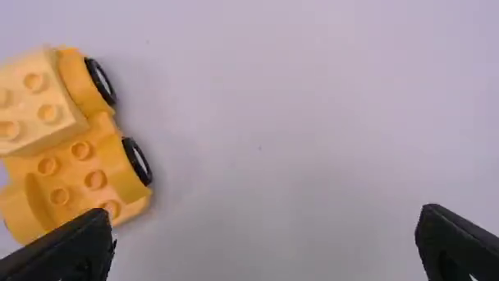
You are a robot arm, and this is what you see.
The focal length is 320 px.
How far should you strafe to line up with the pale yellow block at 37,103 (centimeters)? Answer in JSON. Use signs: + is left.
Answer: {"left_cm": 10.2}
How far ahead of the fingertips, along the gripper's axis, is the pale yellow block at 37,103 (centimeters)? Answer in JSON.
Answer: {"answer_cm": 5.8}
